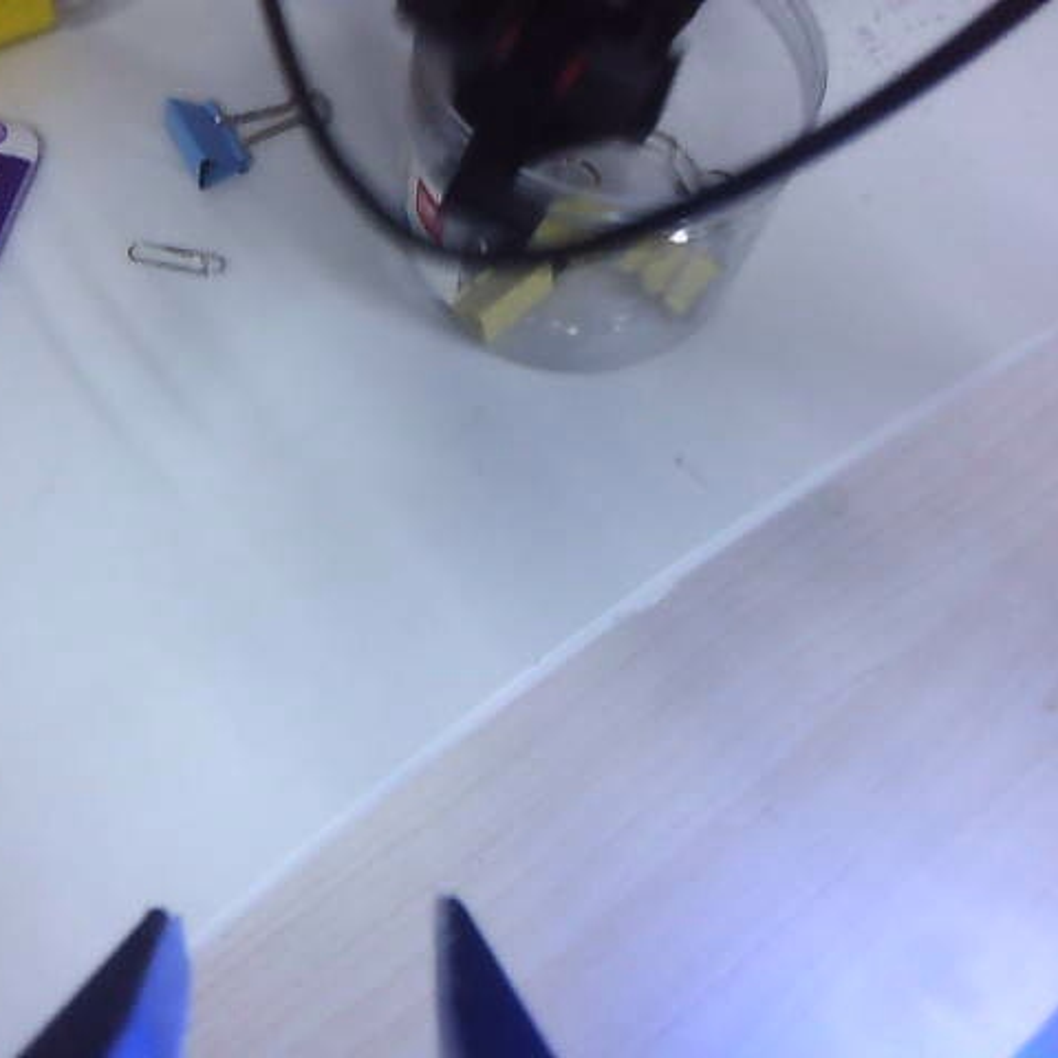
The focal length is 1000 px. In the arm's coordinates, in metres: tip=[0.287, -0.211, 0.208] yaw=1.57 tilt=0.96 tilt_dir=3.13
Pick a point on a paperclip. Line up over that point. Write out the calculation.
Paperclip: at (175, 258)
Spot straight below the gripper: (353, 993)
Gap right in the picture ≈ -0.059 m
Gap up in the picture ≈ 0.187 m
Picture right, in the arm's axes = (cos(yaw), sin(yaw)) = (cos(1.57), sin(1.57)) = (0.001, 1.000)
Picture up, in the arm's axes = (-sin(yaw), cos(yaw)) = (-1.000, 0.001)
Move = gap right × picture right + gap up × picture up = -0.059 × (0.001, 1.000) + 0.187 × (-1.000, 0.001) = (-0.187, -0.059) m
New position = tip + move = (0.287, -0.211) + (-0.187, -0.059) = (0.100, -0.270) m
Length of the move = √((-0.187)² + (-0.059)²) = 0.196 m
Lined up before moving (within 0.02 m)? 0.196 ≥ 0.02, so no
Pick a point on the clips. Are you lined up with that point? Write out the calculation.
Clips: at (514, 296)
Spot straight below the gripper: (353, 993)
Gap right in the picture ≈ 0.036 m
Gap up in the picture ≈ 0.167 m
Picture right, in the arm's axes = (cos(yaw), sin(yaw)) = (cos(1.57), sin(1.57)) = (0.001, 1.000)
Picture up, in the arm's axes = (-sin(yaw), cos(yaw)) = (-1.000, 0.001)
Move = gap right × picture right + gap up × picture up = 0.036 × (0.001, 1.000) + 0.167 × (-1.000, 0.001) = (-0.167, 0.036) m
New position = tip + move = (0.287, -0.211) + (-0.167, 0.036) = (0.120, -0.175) m
Length of the move = √((-0.167)² + 0.036²) = 0.171 m
Lined up (within 0.02 m)? 0.171 ≥ 0.02, so no
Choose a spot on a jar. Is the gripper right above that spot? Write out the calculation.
Jar: at (624, 320)
Spot straight below the gripper: (353, 993)
Gap right in the picture ≈ 0.071 m
Gap up in the picture ≈ 0.175 m
Picture right, in the arm's axes = (cos(yaw), sin(yaw)) = (cos(1.57), sin(1.57)) = (0.001, 1.000)
Picture up, in the arm's axes = (-sin(yaw), cos(yaw)) = (-1.000, 0.001)
Move = gap right × picture right + gap up × picture up = 0.071 × (0.001, 1.000) + 0.175 × (-1.000, 0.001) = (-0.175, 0.071) m
New position = tip + move = (0.287, -0.211) + (-0.175, 0.071) = (0.112, -0.140) m
Length of the move = √((-0.175)² + 0.071²) = 0.189 m
Lined up (within 0.02 m)? 0.189 ≥ 0.02, so no
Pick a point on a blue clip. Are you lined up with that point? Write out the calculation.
Blue clip: at (206, 135)
Spot straight below the gripper: (353, 993)
Gap right in the picture ≈ -0.053 m
Gap up in the picture ≈ 0.225 m
Picture right, in the arm's axes = (cos(yaw), sin(yaw)) = (cos(1.57), sin(1.57)) = (0.001, 1.000)
Picture up, in the arm's axes = (-sin(yaw), cos(yaw)) = (-1.000, 0.001)
Move = gap right × picture right + gap up × picture up = -0.053 × (0.001, 1.000) + 0.225 × (-1.000, 0.001) = (-0.225, -0.053) m
New position = tip + move = (0.287, -0.211) + (-0.225, -0.053) = (0.062, -0.264) m
Length of the move = √((-0.225)² + (-0.053)²) = 0.231 m
Lined up (within 0.02 m)? 0.231 ≥ 0.02, so no
